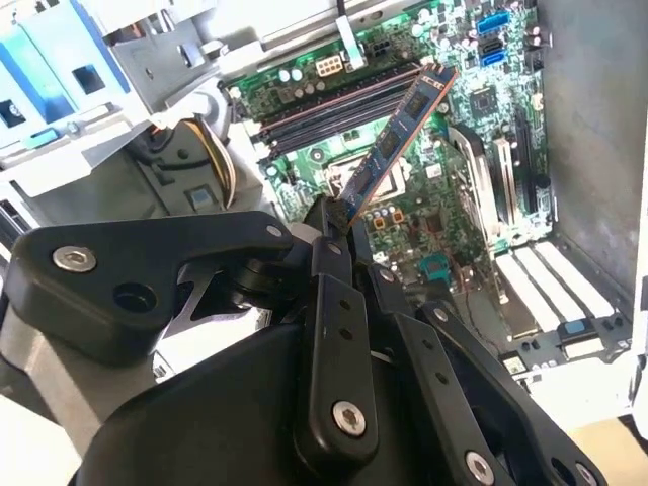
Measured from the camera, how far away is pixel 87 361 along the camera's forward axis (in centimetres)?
6.4

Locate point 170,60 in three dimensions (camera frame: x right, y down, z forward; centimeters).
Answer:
(-9.2, -11.1, 24.1)

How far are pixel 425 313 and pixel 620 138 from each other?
23.7 centimetres

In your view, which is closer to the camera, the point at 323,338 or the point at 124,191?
the point at 323,338

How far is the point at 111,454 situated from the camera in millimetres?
50

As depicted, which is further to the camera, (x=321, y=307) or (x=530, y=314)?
(x=530, y=314)

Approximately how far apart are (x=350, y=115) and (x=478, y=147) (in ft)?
0.349

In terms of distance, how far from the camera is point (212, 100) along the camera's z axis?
0.341 meters

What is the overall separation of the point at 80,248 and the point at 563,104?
350 millimetres

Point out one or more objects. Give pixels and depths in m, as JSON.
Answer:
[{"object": "ram", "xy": [400, 133], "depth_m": 0.146}, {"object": "green motherboard", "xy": [446, 233], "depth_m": 0.402}]

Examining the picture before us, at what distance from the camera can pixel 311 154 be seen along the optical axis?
35.6 cm

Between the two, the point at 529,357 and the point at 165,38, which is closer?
the point at 165,38

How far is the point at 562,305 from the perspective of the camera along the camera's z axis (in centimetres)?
33.5

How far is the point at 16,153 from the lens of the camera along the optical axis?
0.201 metres

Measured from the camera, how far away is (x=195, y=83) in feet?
0.821

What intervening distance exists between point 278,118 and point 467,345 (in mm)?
264

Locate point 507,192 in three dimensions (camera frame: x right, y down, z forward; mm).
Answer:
(169, -45, 364)

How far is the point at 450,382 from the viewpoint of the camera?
0.267 ft
